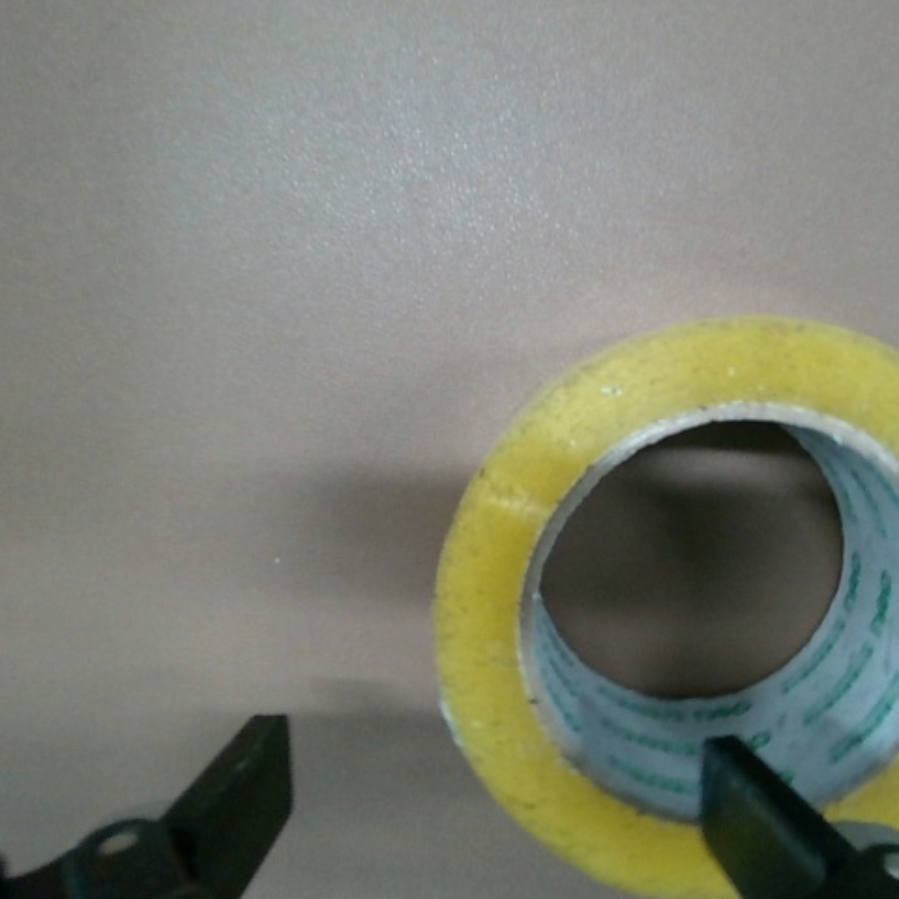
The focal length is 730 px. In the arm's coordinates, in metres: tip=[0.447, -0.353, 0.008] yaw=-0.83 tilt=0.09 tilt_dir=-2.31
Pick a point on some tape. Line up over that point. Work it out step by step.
Tape: pixel (502, 564)
Where the gripper would land: (503, 708)
Offset right in the image ≈ 0.004 m
Offset up in the image ≈ 0.050 m
Image right, in the arm's axes = (cos(yaw), sin(yaw)) = (cos(-0.83), sin(-0.83)) = (0.675, -0.738)
Image up, in the arm's axes = (-sin(yaw), cos(yaw)) = (0.738, 0.675)
Move = offset right * image right + offset up * image up = 0.004 * (0.675, -0.738) + 0.050 * (0.738, 0.675) = (0.040, 0.031) m
New position = tip + move = (0.447, -0.353) + (0.040, 0.031) = (0.487, -0.322) m
Length of the move = sqrt(0.040^2 + 0.031^2) = 0.051 m
Lined up before the move (within 0.02 m)? 0.051 >= 0.02, so no
